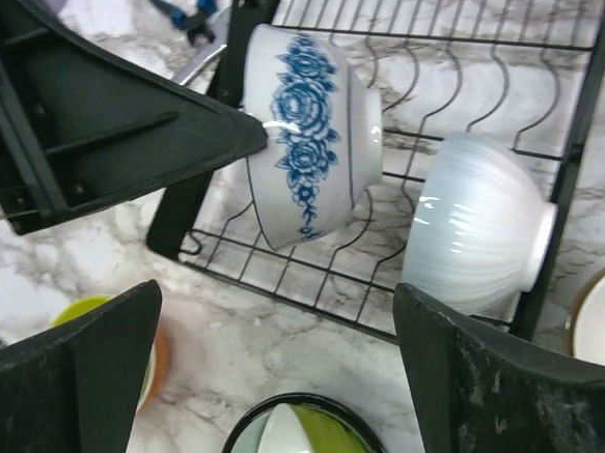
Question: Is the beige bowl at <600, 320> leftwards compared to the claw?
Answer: No

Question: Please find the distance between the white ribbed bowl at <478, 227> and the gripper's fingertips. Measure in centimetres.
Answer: 12.8 centimetres

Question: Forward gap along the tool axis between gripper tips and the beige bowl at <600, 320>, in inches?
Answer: 1.1 inches

